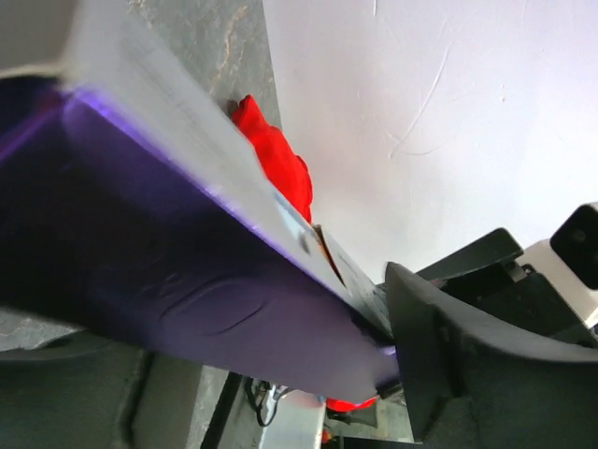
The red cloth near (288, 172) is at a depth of 0.44 m.
